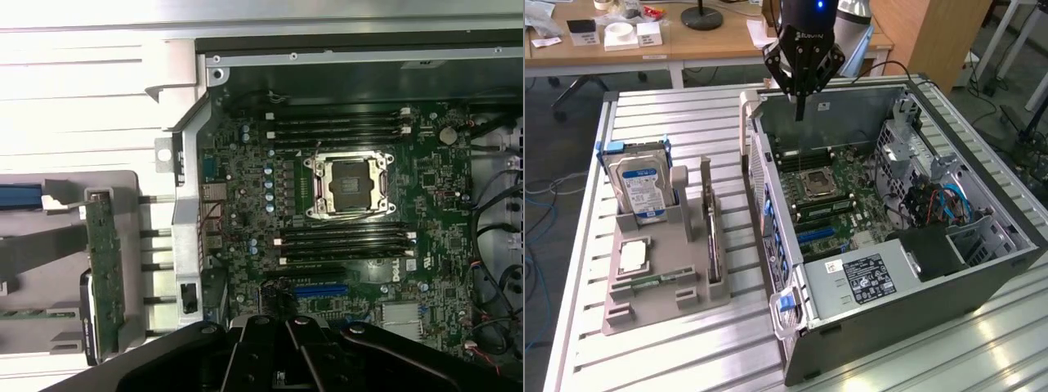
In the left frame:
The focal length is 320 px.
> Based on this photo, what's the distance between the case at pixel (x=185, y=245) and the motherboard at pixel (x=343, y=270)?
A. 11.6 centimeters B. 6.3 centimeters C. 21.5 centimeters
C
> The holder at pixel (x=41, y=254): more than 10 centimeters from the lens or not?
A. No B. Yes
B
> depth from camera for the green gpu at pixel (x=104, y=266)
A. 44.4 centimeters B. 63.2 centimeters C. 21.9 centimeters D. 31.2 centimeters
D
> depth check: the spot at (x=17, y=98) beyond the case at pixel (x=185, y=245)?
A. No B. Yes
B
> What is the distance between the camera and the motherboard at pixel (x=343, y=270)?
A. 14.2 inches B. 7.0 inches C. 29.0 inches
A
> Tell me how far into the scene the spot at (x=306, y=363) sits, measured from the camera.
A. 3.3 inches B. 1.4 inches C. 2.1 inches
A
